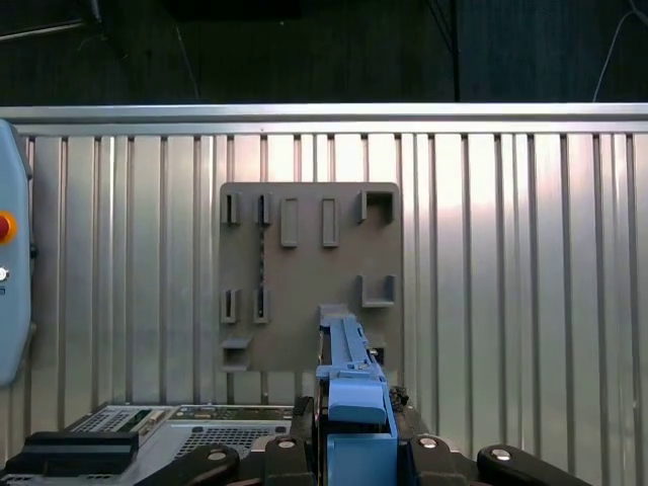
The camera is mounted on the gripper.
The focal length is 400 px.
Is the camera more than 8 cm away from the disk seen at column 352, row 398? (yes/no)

Yes

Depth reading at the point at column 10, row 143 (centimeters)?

42.8 cm

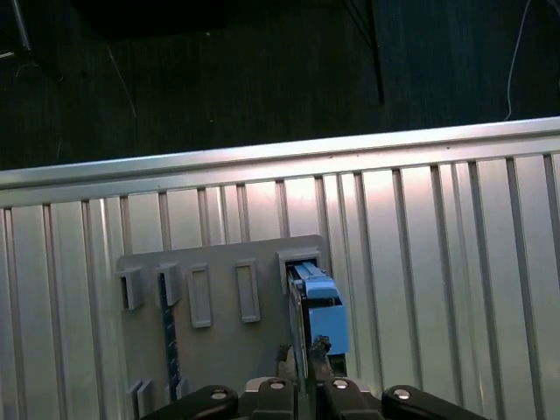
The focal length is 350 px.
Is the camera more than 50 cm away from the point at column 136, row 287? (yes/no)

No

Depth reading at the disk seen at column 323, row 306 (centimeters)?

19.2 cm

